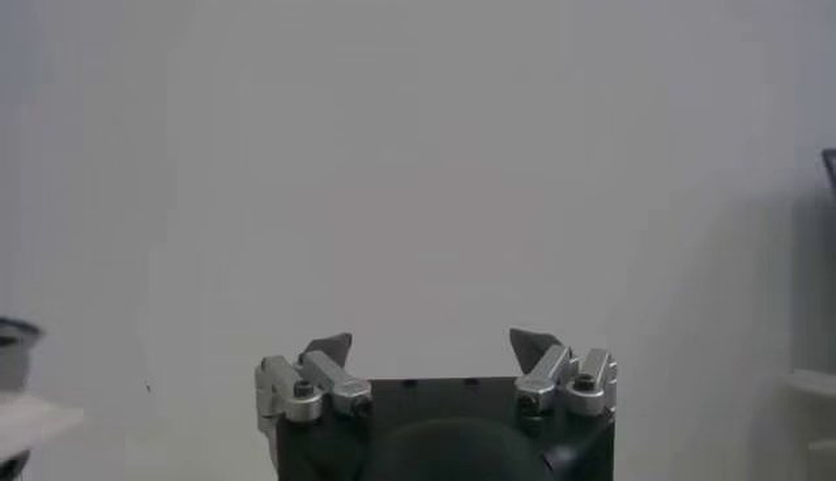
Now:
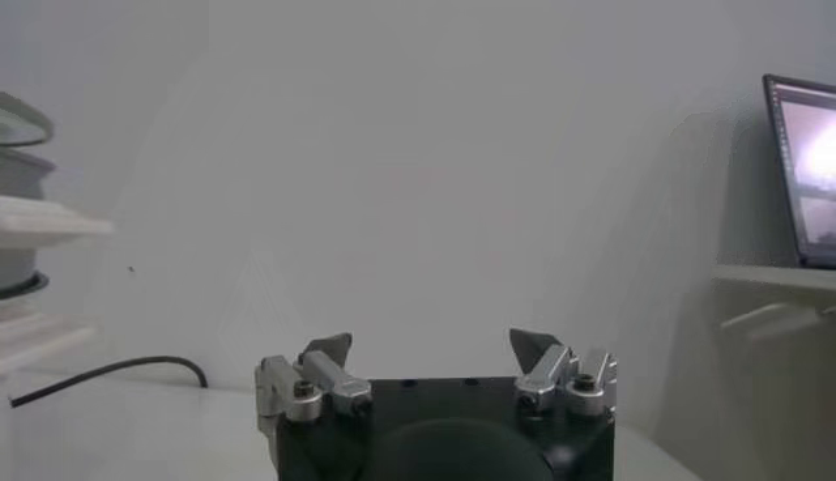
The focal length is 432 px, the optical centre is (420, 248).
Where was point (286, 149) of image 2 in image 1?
[304, 259]
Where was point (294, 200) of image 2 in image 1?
[312, 312]
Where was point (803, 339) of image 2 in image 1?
out of view
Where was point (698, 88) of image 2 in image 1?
[746, 168]
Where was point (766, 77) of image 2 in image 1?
[825, 153]
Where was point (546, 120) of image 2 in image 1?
[578, 214]
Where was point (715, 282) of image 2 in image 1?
[793, 387]
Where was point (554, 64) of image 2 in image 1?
[583, 155]
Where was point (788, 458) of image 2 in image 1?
out of view
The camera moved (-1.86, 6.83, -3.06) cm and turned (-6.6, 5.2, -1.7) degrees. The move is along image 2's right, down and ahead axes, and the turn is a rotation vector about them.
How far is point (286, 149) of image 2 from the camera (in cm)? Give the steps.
In image 1: (304, 259)
Lens distortion: small
Without the rotation = (304, 259) rotated by (6.6, -5.2, 1.7) degrees = (261, 205)
Disparity in y = 205 - 149 = 56 px
Pixels from centre = 205 - 248 = -43 px
Depth = (focal length * move down - pixels from centre * move ahead) / disparity = (432 * 6.83 - (-43) * (-3.06)) / 56 = (2950.56 - 131.58) / 56 = 2818.98 / 56 = 50.3 cm
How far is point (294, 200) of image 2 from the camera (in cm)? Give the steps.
In image 1: (312, 312)
Lens distortion: small
Without the rotation = (312, 312) rotated by (6.6, -5.2, 1.7) degrees = (269, 259)
Disparity in y = 259 - 200 = 59 px
Pixels from centre = 259 - 248 = 11 px
Depth = (focal length * move down - pixels from centre * move ahead) / disparity = (432 * 6.83 - 11 * (-3.06)) / 59 = (2950.56 - (-33.66)) / 59 = 2984.22 / 59 = 50.6 cm
